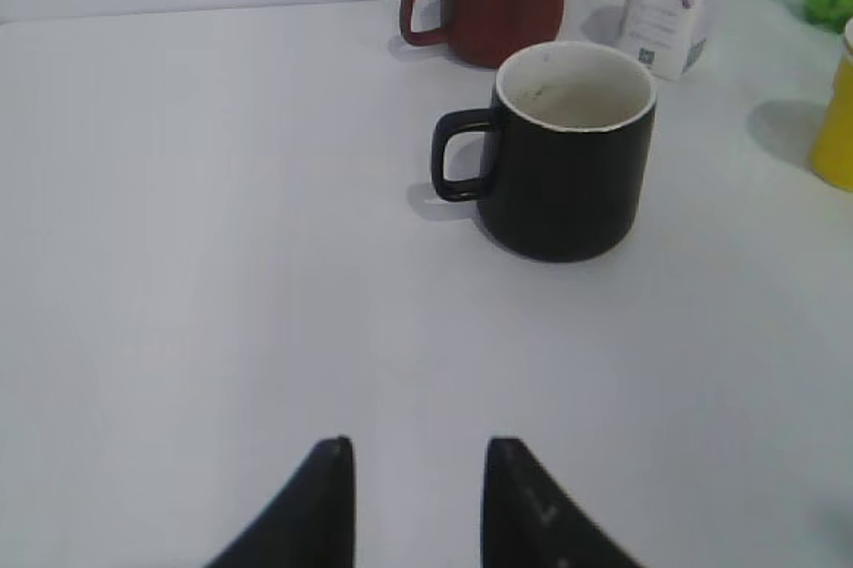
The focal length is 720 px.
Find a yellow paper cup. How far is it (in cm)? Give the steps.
Position in the image: (843, 146)
Opposite edges: (841, 60), (841, 188)
Size in pixels = 188 − 60 = 128 px
Actual size ≈ 7.3 cm
Distance from the camera = focal length × actual size ÷ size in pixels = 720 × 7.3 ÷ 128 = 41.1 cm
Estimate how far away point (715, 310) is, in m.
0.370
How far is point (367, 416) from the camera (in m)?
0.333
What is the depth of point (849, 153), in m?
0.417
